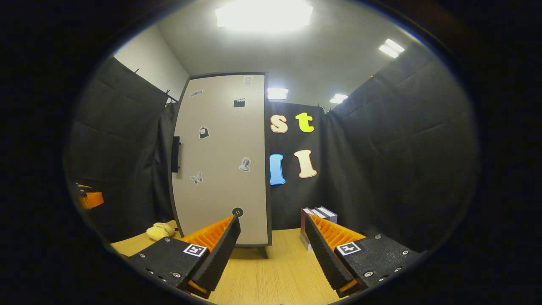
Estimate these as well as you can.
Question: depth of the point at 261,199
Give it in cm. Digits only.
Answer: 44

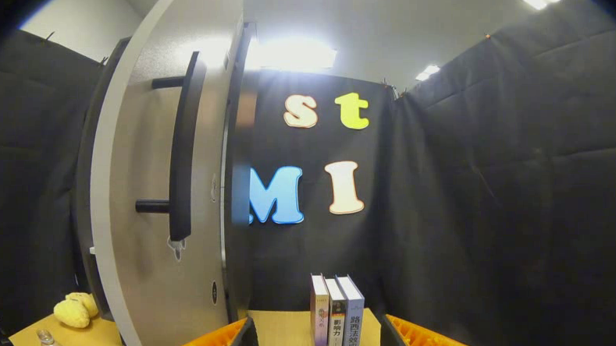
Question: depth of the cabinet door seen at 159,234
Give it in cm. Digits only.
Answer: 16

